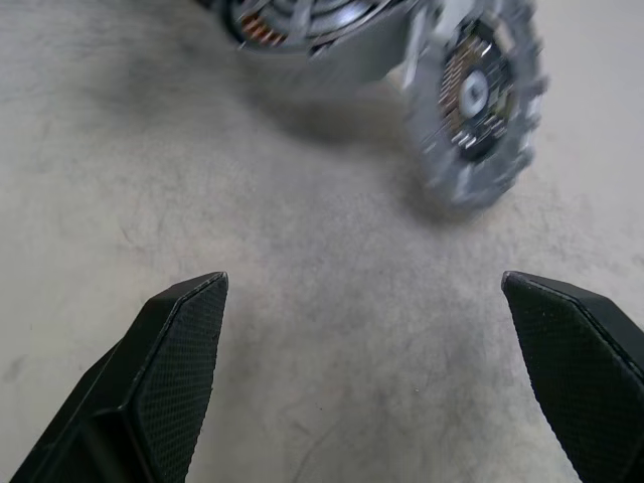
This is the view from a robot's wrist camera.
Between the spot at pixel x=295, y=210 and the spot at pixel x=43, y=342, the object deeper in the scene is the spot at pixel x=295, y=210.
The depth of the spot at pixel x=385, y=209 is 0.16 m.
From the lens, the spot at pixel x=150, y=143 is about 0.15 m away.
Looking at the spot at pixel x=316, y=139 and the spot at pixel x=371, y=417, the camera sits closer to the spot at pixel x=371, y=417.
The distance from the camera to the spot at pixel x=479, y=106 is 0.15 m.
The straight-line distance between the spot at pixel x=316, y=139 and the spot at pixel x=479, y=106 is 0.07 m.
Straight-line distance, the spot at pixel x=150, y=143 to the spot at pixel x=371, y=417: 0.12 m.
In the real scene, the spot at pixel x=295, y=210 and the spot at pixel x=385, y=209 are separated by 0.04 m, point to point.
